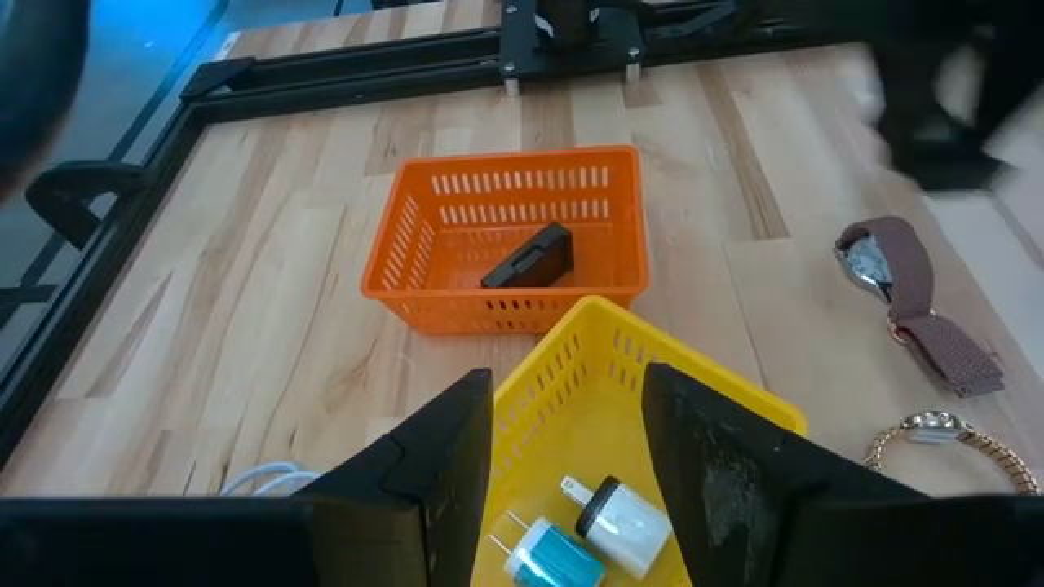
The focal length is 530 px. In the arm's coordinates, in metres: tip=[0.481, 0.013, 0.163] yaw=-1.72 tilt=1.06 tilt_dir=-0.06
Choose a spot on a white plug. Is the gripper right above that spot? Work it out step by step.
White plug: pixel (617, 520)
Going straight down, the gripper lands at: (607, 563)
Offset right in the picture ≈ 0.006 m
Offset up in the picture ≈ 0.015 m
Picture right, in the arm's axes = (cos(yaw), sin(yaw)) = (cos(-1.72), sin(-1.72)) = (-0.149, -0.989)
Picture up, in the arm's axes = (-sin(yaw), cos(yaw)) = (0.989, -0.149)
Move = offset right × picture right + offset up × picture up = 0.006 × (-0.149, -0.989) + 0.015 × (0.989, -0.149) = (0.014, -0.008) m
New position = tip + move = (0.481, 0.013) + (0.014, -0.008) = (0.495, 0.005) m
Length of the move = √(0.014² + (-0.008)²) = 0.016 m
Lined up (within 0.02 m)? 0.016 < 0.02, so yes
